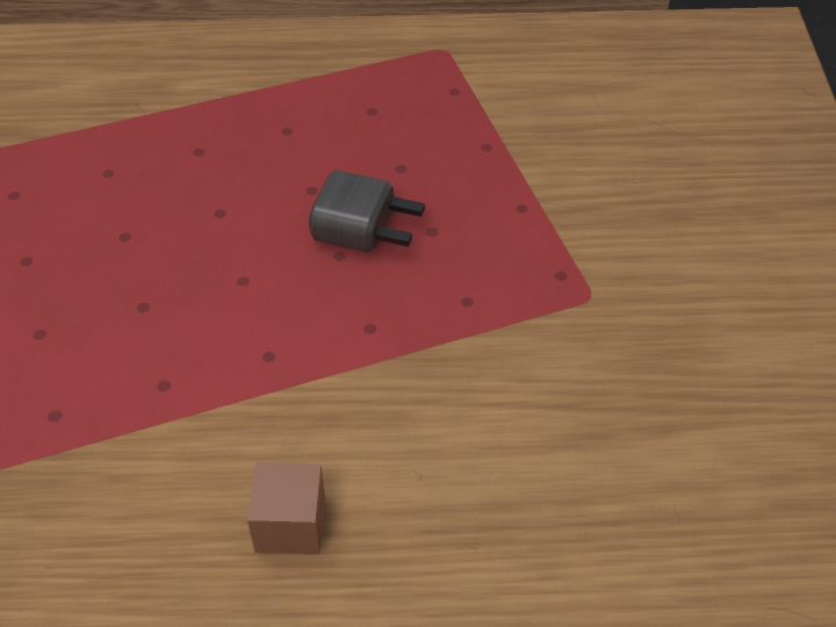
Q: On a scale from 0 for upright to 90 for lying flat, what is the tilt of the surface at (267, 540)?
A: 0°
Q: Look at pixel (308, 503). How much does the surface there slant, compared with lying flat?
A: 0°
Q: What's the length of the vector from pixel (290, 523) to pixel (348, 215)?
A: 0.176 meters
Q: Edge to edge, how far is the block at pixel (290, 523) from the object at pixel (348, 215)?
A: 0.140 meters
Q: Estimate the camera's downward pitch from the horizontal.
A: 51°
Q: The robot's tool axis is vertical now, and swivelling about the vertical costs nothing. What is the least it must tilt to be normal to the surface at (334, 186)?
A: 0°
